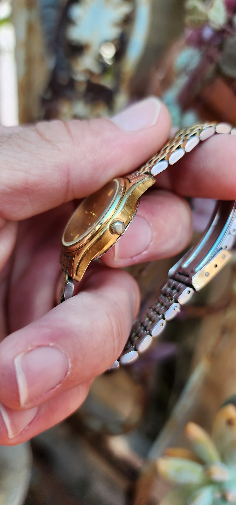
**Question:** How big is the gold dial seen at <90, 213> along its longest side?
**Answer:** About 19 mm

